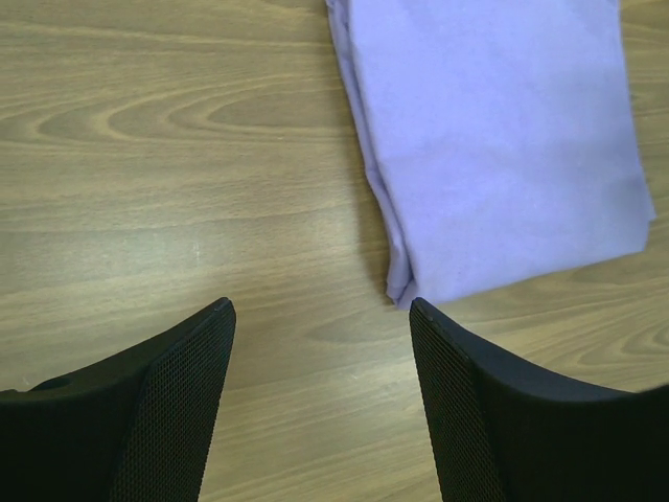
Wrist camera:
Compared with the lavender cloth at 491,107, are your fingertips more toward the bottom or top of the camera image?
bottom

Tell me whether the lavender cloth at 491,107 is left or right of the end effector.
right

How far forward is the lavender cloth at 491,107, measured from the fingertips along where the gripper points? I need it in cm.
18.3

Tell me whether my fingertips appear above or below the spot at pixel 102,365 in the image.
above

